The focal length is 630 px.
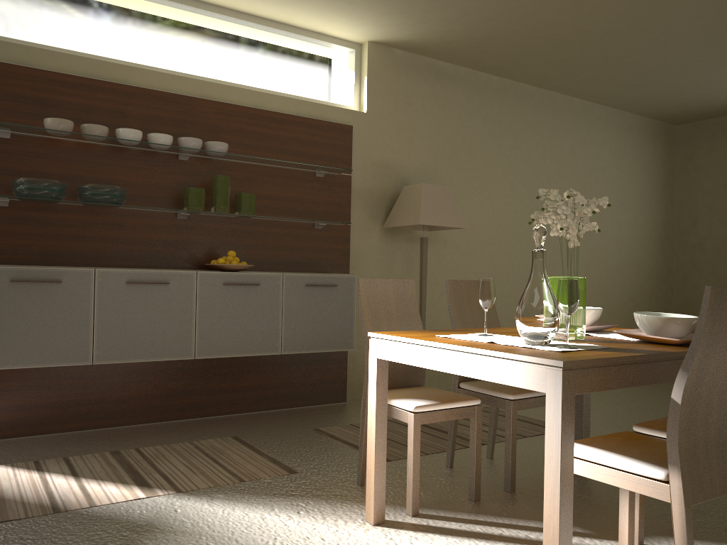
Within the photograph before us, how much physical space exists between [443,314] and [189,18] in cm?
319

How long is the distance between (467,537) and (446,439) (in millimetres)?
1509

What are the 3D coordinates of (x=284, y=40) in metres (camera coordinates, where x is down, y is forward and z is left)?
(-1.82, 4.95, 0.62)

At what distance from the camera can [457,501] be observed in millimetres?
2890

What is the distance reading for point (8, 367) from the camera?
11.4ft

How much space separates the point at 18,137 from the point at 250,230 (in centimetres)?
159

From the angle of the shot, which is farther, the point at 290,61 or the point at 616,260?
the point at 616,260

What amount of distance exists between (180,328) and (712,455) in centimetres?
307

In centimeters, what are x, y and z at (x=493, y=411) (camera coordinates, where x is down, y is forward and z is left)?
(79, 357, -74)

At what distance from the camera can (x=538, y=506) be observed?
112 inches

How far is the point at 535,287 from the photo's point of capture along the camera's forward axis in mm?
2192

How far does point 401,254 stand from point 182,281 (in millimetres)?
2085

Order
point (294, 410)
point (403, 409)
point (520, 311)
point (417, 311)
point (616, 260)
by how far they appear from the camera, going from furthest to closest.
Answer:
point (616, 260)
point (294, 410)
point (417, 311)
point (403, 409)
point (520, 311)

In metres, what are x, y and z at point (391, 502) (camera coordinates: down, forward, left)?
(1.04, 2.86, -0.13)

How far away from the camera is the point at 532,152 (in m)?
6.37

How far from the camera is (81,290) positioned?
3.68 m

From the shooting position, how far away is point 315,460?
3.49 metres

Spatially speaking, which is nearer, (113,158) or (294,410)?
(113,158)

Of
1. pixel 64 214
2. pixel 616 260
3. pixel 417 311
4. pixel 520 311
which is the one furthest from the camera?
pixel 616 260

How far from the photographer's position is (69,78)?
395 cm

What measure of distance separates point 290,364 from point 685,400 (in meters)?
3.38

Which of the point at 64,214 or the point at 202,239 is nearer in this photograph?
the point at 64,214

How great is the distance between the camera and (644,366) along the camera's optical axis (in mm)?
2042
